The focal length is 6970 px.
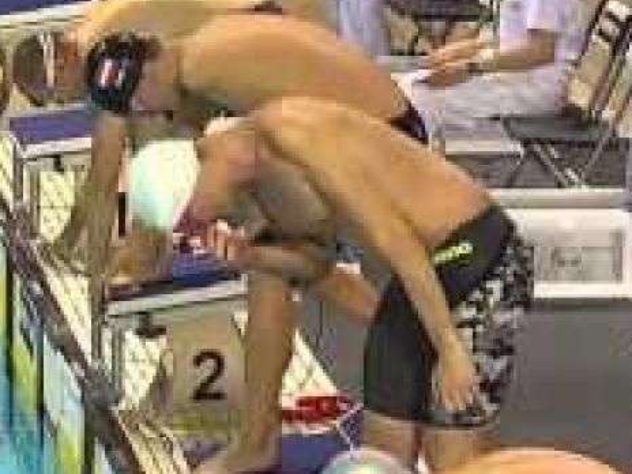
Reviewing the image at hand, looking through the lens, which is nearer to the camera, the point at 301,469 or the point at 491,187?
the point at 301,469

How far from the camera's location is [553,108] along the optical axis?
19.1 m

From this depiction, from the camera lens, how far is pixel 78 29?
1625 centimetres

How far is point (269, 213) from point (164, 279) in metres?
2.04

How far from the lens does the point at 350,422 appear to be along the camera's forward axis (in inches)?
560

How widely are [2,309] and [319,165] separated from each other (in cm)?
562

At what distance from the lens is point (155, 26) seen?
54.2 ft

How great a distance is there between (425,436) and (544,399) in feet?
11.4

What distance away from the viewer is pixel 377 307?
12666 mm

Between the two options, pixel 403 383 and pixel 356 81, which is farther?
pixel 356 81

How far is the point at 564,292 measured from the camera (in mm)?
17743

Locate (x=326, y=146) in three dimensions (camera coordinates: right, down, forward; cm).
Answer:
(2, -16, 1221)

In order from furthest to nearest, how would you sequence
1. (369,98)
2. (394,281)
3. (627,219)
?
(627,219) → (369,98) → (394,281)

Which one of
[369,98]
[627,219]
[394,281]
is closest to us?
[394,281]

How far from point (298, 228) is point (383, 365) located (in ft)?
2.59

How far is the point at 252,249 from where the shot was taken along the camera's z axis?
13.3m

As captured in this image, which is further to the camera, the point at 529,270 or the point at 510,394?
the point at 510,394

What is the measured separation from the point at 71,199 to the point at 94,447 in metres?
4.46

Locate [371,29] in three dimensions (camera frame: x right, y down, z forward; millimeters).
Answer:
(168, -632, 21231)

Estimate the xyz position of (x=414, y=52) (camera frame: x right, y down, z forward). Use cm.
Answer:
(31, -58, 2200)

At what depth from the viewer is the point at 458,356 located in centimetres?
1212

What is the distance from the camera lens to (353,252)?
60.0 feet

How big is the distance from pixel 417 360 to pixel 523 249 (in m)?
0.35
